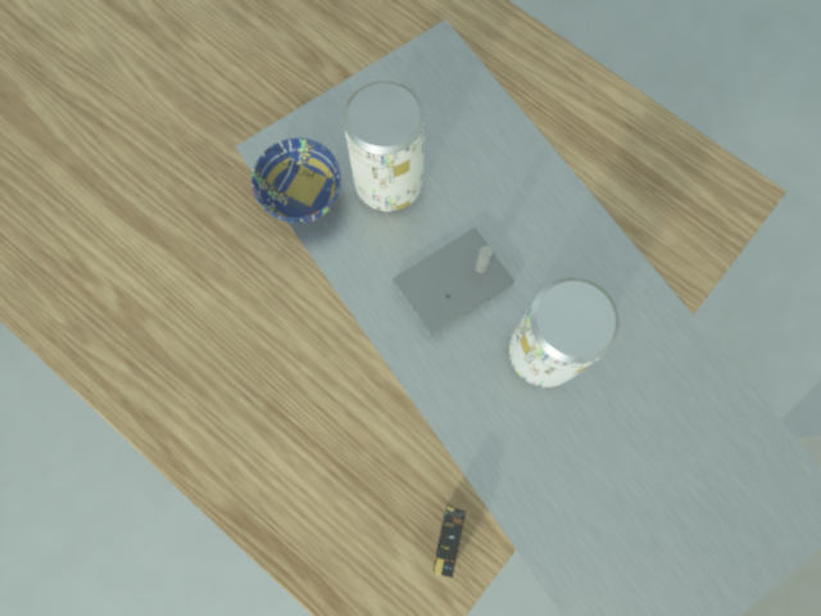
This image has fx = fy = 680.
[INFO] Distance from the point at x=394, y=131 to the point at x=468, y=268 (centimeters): 15.0 centimeters
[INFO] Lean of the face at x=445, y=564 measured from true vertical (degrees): 90°
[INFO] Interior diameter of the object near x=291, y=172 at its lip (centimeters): 7.9 centimeters
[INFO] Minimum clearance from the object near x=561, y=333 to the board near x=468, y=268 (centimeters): 3.4 centimeters
